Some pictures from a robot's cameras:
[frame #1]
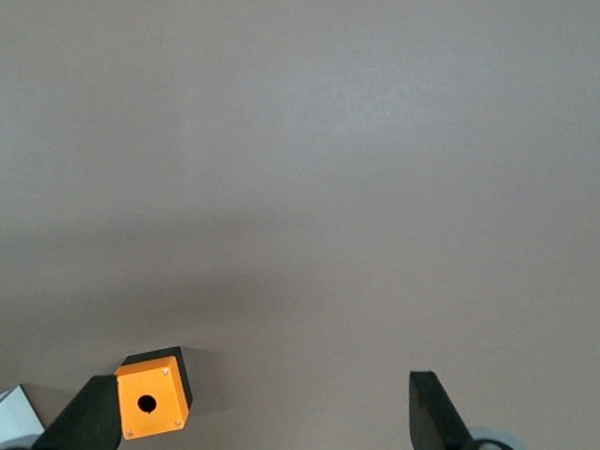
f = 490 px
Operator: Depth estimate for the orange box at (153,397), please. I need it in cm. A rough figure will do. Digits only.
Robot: 58
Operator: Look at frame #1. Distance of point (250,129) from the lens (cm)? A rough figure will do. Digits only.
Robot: 60
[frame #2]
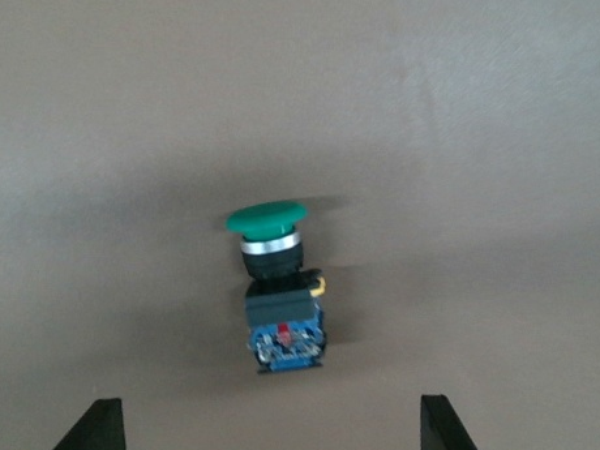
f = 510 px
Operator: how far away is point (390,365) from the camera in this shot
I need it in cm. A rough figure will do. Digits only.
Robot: 27
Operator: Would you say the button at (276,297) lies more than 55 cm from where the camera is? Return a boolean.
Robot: False
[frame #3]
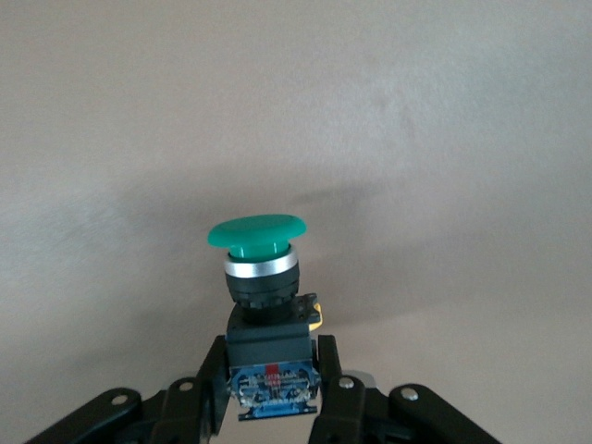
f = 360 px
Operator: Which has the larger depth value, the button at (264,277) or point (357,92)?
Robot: point (357,92)
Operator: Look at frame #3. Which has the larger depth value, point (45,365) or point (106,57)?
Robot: point (45,365)
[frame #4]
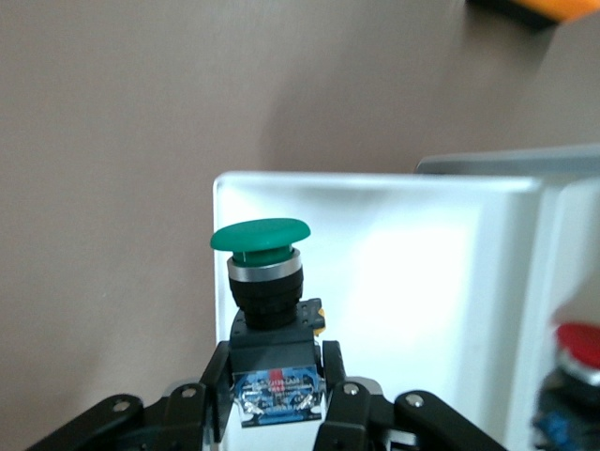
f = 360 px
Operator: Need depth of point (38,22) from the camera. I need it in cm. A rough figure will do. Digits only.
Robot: 26
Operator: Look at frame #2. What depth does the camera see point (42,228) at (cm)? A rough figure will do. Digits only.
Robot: 27
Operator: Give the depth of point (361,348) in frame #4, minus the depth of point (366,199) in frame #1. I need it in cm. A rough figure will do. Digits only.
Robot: -32
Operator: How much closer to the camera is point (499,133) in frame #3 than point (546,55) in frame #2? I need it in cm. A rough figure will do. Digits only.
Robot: 4
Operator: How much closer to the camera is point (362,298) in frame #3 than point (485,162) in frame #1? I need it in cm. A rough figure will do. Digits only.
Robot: 41
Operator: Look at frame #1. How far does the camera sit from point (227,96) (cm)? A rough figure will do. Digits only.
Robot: 59
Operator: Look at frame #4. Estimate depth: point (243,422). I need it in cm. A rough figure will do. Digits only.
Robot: 14
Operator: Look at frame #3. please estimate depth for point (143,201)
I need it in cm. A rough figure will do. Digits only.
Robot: 19
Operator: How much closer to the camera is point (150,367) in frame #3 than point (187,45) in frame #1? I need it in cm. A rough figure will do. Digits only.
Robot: 37
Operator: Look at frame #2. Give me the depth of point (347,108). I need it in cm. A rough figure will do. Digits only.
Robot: 24
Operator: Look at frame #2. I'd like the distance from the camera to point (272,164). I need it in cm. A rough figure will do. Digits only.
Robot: 25
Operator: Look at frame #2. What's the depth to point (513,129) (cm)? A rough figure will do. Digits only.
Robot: 24
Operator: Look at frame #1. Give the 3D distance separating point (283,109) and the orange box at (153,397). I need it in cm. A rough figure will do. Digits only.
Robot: 37
